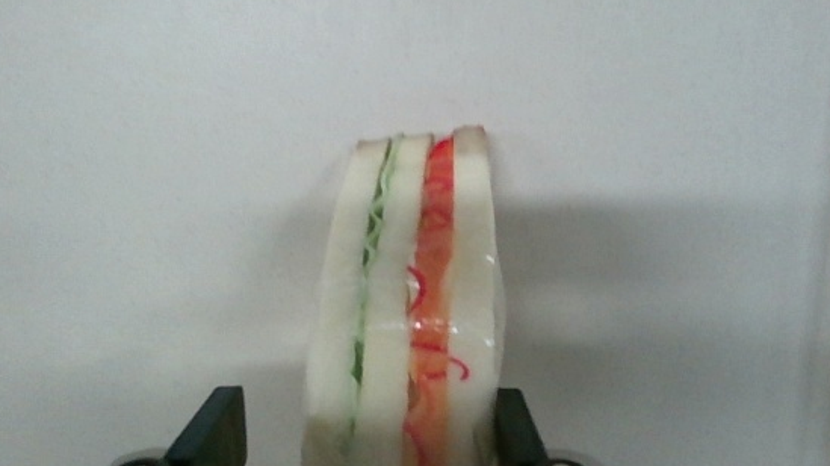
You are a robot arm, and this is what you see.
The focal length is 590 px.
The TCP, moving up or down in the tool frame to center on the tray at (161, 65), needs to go 3.9 inches up.
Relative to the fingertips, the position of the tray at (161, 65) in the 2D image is higher.
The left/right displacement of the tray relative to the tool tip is 3.0 inches to the left.
